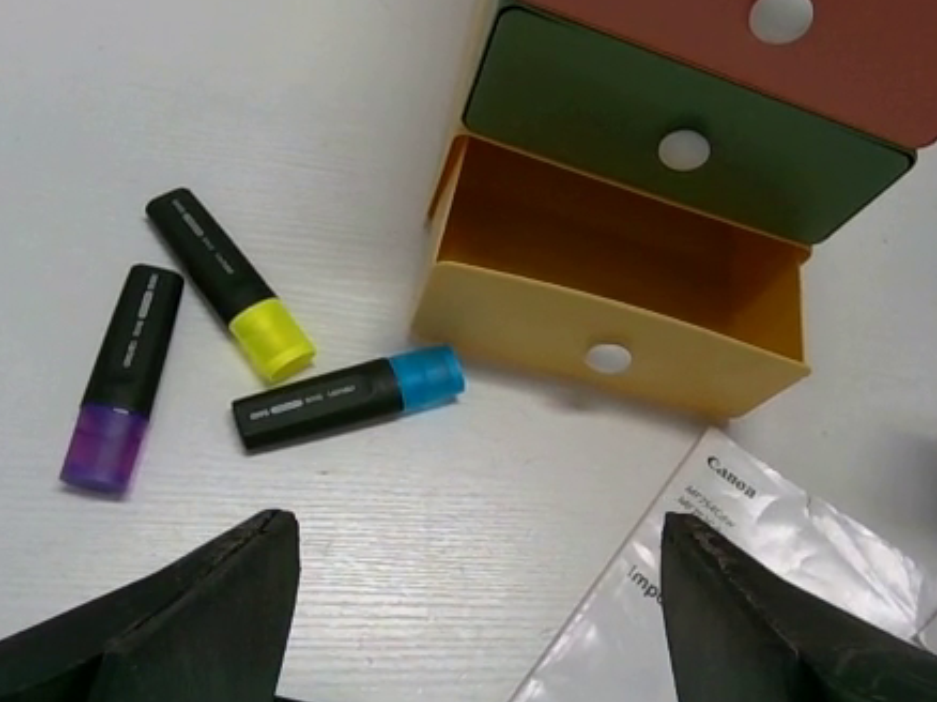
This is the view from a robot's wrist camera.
Relative to the yellow-capped marker at (268, 332), which way is the drawer at (880, 22) in the photo: right or left?
=> right
can you tell me if the yellow-capped marker at (268, 332) is down or up from the drawer at (880, 22) in the picture?
=> down
In screen terms, is the blue-capped marker at (405, 384) up or down from the drawer at (880, 22)?
=> down
Looking at this image, if the gripper moves 0.09 metres forward, will the fingertips travel beyond the yellow-capped marker at (268, 332)? True or false?
=> false
The drawer at (880, 22): which way does the blue-capped marker at (405, 384) have to move to get there, right or left?
=> right
